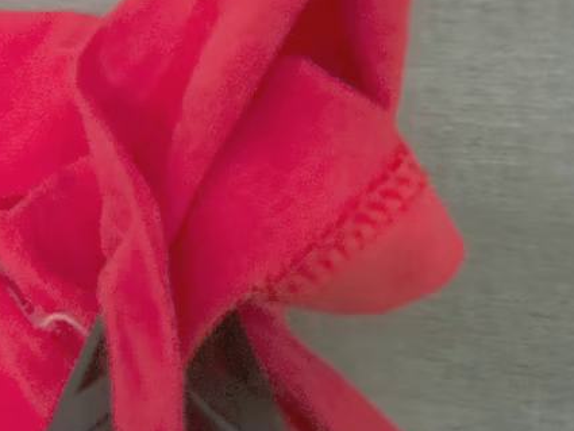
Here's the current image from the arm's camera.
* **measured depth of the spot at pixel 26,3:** 17.1 cm
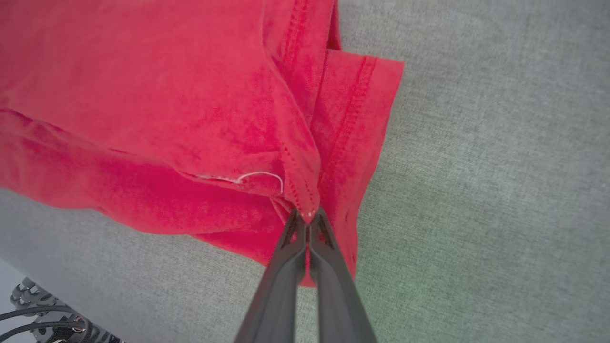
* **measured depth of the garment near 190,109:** 11.9 cm
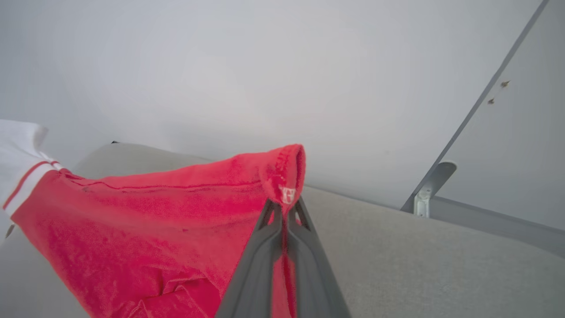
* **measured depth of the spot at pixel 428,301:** 28.7 cm
